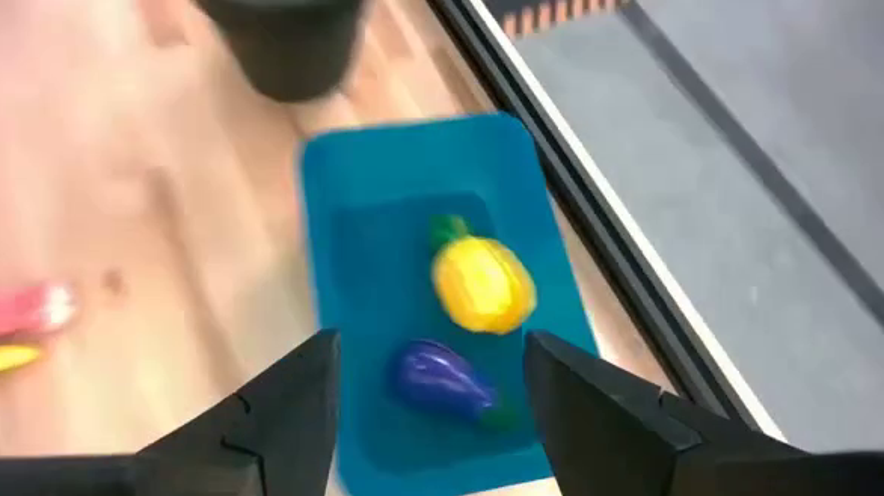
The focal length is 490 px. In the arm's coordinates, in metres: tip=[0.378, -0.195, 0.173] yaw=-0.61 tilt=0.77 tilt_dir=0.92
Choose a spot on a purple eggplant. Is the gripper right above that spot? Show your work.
Purple eggplant: pixel (436, 382)
Going straight down, the gripper lands at: (403, 425)
Gap right in the image ≈ 0.016 m
Gap up in the image ≈ 0.020 m
Image right, in the arm's axes = (cos(yaw), sin(yaw)) = (cos(-0.61), sin(-0.61)) = (0.820, -0.573)
Image up, in the arm's axes = (-sin(yaw), cos(yaw)) = (0.573, 0.820)
Move = gap right × image right + gap up × image up = 0.016 × (0.820, -0.573) + 0.020 × (0.573, 0.820) = (0.025, 0.007) m
Target = tip + move = (0.378, -0.195) + (0.025, 0.007) = (0.403, -0.188) m
Length of the move = √(0.025² + 0.007²) = 0.026 m
Lined up (within 0.02 m)? 0.026 ≥ 0.02, so no
